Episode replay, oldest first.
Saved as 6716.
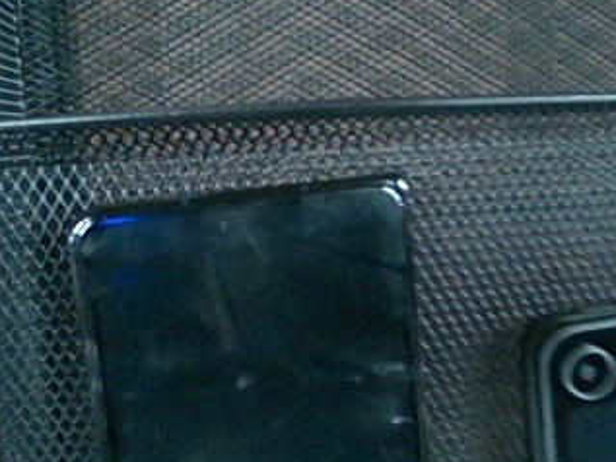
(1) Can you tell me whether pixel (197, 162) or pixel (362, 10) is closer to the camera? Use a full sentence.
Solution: Depth-wise, of pixel (197, 162) and pixel (362, 10), the nearer is pixel (197, 162).
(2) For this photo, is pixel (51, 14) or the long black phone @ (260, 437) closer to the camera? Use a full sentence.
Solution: Depth-wise, of pixel (51, 14) and the long black phone @ (260, 437), the nearer is the long black phone @ (260, 437).
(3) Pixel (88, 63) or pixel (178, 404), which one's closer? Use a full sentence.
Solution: Between pixel (178, 404) and pixel (88, 63), the one more in the foreground is pixel (178, 404).
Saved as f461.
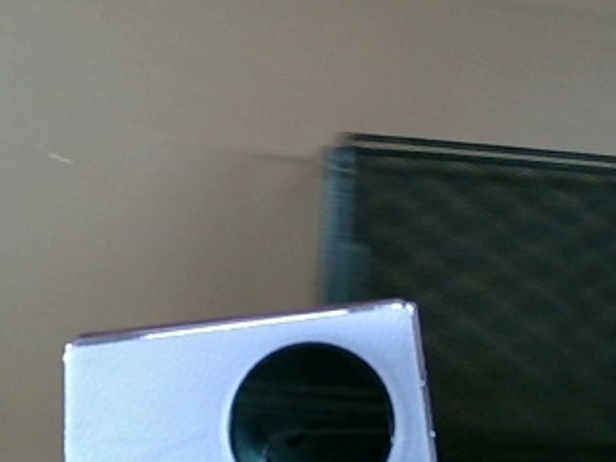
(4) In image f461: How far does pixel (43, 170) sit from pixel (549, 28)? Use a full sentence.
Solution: Pixel (549, 28) and pixel (43, 170) sit about 29.5 cm from each other.
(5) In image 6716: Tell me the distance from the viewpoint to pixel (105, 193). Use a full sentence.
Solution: The distance from the camera to pixel (105, 193) is 16.7 cm.
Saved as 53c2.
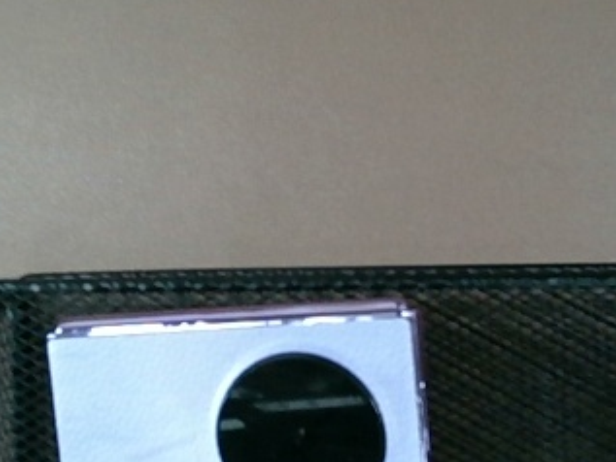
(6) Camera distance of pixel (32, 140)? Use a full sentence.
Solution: The camera is separated from pixel (32, 140) by 23.7 cm.
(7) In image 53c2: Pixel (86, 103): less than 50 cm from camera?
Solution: Yes
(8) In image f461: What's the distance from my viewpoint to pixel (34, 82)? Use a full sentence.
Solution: Along the camera's viewing axis, pixel (34, 82) is 40.4 cm out.
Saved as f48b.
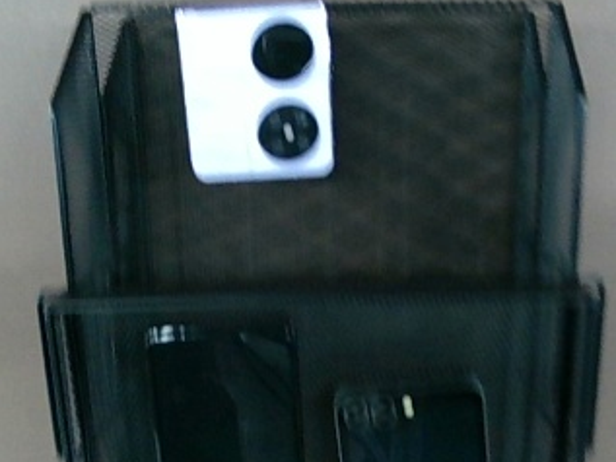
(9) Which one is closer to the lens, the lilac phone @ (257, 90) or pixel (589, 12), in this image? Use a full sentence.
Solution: Of the two, the lilac phone @ (257, 90) and pixel (589, 12), the one nearest the camera is the lilac phone @ (257, 90).
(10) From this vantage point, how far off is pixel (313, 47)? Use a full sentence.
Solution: Measured from the camera, pixel (313, 47) is 37.1 cm away.
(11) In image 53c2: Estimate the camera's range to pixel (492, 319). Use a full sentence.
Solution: The range from the camera to pixel (492, 319) is 21.8 cm.
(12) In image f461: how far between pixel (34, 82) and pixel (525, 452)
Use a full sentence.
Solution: Measured in 3D, the distance from pixel (34, 82) to pixel (525, 452) is 34.8 cm.
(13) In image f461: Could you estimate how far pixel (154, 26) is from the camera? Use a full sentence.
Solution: The estimated depth of pixel (154, 26) from the camera is 41.1 cm.
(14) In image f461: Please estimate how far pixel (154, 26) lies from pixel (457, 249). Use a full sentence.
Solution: A straight line from pixel (154, 26) to pixel (457, 249) would be 20.8 cm long.
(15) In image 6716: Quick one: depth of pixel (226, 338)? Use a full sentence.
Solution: The z-distance from the camera to pixel (226, 338) is 16.7 cm.
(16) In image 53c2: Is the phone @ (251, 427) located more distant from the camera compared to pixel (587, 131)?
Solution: No
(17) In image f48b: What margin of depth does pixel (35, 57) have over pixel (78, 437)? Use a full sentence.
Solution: Taking pixel (78, 437) as the reference, pixel (35, 57) is farther away by 9.8 cm.
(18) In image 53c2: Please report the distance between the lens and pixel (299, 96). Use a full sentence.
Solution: Pixel (299, 96) has a depth from the camera of 22.9 cm.
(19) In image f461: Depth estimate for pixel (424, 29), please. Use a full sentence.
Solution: The depth of pixel (424, 29) is 42.7 cm.
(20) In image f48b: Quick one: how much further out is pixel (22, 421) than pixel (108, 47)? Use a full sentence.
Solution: Relative to pixel (108, 47), pixel (22, 421) is further back by 10.1 cm.
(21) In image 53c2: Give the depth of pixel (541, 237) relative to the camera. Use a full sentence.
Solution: From the lens, pixel (541, 237) is about 21.9 cm away.
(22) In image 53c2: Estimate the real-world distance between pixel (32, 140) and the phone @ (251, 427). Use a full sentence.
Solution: Between pixel (32, 140) and the phone @ (251, 427), the distance is 13.6 cm.
